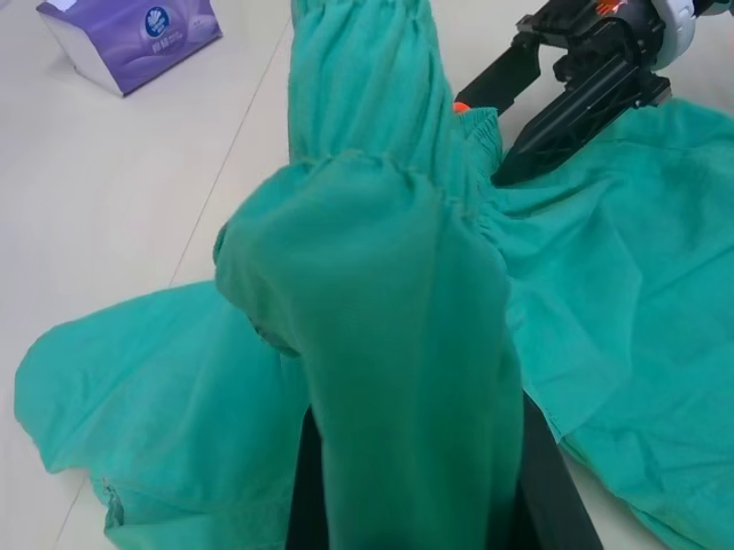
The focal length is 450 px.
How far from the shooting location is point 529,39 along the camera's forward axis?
0.788ft

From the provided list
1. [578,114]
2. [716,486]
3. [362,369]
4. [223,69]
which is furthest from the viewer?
[223,69]

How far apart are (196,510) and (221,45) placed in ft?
1.346

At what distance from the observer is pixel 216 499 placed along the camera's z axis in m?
0.168

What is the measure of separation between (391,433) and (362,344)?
0.043ft

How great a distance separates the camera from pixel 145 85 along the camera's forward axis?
1.317ft

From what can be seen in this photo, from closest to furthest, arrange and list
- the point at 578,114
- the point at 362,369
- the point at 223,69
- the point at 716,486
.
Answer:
the point at 362,369 < the point at 716,486 < the point at 578,114 < the point at 223,69

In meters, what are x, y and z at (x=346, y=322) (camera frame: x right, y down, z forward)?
(-0.003, 0.006, 0.061)

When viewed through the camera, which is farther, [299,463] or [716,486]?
[716,486]

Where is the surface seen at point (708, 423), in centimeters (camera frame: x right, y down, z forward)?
(13.2, 5.7, 17.3)

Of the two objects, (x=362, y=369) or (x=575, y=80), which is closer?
(x=362, y=369)

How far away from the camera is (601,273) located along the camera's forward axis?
0.652 ft

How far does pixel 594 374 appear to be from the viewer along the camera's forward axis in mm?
177

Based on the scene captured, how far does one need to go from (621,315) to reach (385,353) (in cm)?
16.3

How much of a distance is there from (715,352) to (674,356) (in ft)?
0.056

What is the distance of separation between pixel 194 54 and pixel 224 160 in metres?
0.172

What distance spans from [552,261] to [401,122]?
155 mm

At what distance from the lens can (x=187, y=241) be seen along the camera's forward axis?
282mm

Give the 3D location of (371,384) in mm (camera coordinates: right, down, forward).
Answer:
(1, 15, 62)

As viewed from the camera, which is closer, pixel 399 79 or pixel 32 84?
pixel 399 79

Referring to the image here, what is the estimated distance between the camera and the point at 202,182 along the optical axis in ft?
1.028

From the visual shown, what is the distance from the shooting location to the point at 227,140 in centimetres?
33.9

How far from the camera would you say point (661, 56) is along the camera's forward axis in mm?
211
